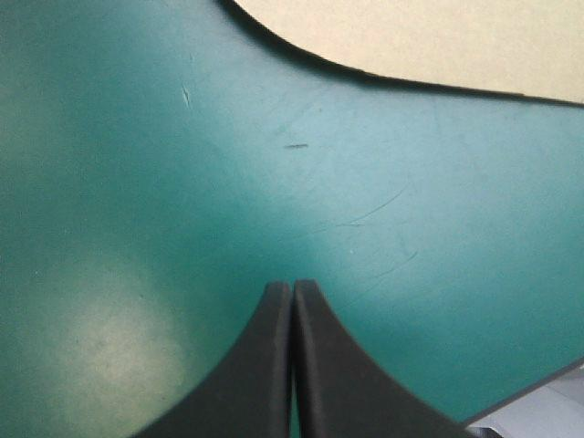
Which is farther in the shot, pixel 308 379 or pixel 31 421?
pixel 31 421

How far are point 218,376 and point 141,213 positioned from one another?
12.4 cm

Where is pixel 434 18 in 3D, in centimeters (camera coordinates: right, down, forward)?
(6.2, -7.5, 19.2)

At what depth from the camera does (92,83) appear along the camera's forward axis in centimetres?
19.1

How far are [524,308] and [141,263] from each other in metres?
0.156

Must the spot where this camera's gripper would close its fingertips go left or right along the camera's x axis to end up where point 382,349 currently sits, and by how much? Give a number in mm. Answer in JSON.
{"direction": "right", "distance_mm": 36}

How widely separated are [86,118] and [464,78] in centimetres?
15.9

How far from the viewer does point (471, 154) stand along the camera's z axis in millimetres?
189

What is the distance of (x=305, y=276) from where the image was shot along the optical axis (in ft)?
0.608

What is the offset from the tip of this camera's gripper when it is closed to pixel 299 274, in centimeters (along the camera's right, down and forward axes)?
(0.3, 0.0, 6.5)

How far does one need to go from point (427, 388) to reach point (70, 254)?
0.154 m

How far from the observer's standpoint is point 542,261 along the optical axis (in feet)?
0.607

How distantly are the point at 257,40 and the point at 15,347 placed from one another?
0.525 ft

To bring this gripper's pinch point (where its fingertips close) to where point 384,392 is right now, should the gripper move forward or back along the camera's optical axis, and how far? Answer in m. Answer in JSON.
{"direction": "back", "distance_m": 0.051}

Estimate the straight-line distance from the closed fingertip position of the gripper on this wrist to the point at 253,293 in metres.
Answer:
0.067

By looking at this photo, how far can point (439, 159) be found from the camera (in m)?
0.189

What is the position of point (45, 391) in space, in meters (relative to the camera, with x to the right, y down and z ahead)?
(-0.097, 0.078, 0.182)

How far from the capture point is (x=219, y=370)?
0.078m

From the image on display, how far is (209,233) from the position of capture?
18.7 cm

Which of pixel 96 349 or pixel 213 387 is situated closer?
pixel 213 387

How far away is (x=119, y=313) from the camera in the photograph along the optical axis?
0.184 m

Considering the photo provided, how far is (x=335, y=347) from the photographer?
8.4 cm

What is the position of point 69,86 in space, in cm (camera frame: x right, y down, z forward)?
(-9.2, -4.6, 19.1)

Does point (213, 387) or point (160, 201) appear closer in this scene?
point (213, 387)

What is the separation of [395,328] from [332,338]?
10.6cm
